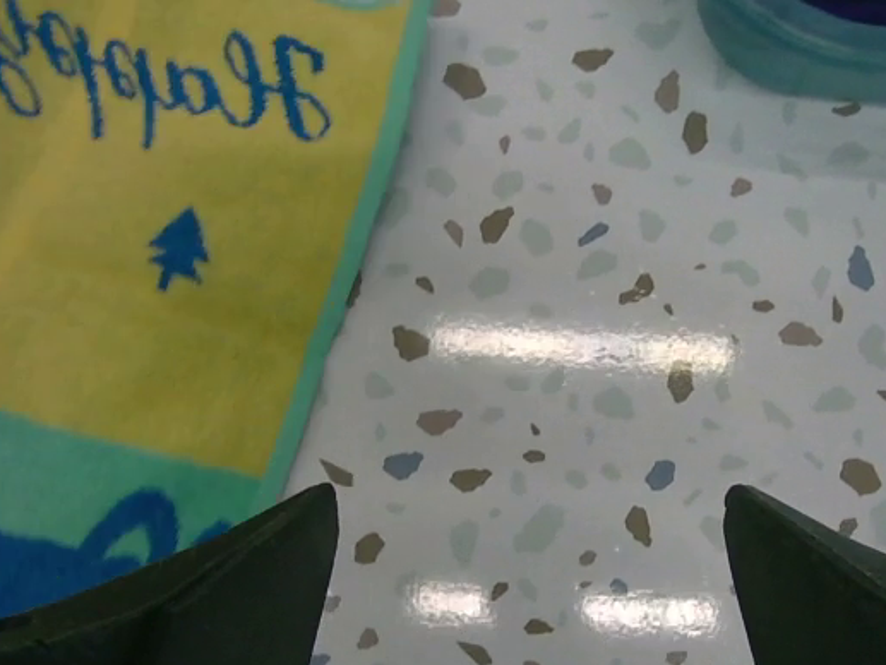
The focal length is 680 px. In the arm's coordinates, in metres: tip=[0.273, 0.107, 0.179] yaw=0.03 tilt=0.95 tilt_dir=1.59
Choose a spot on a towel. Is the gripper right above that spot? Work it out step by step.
Towel: at (185, 155)
Where the gripper would land: (529, 486)
Offset right in the image ~ -0.161 m
Offset up in the image ~ 0.154 m
Image right, in the arm's axes = (cos(yaw), sin(yaw)) = (cos(0.03), sin(0.03)) = (1.000, 0.030)
Image up, in the arm's axes = (-sin(yaw), cos(yaw)) = (-0.030, 1.000)
Move = offset right * image right + offset up * image up = -0.161 * (1.000, 0.030) + 0.154 * (-0.030, 1.000) = (-0.166, 0.149) m
New position = tip + move = (0.273, 0.107) + (-0.166, 0.149) = (0.107, 0.256) m
Length of the move = sqrt((-0.166)**2 + 0.149**2) = 0.223 m
Lined up (within 0.02 m)? 0.223 >= 0.02, so no
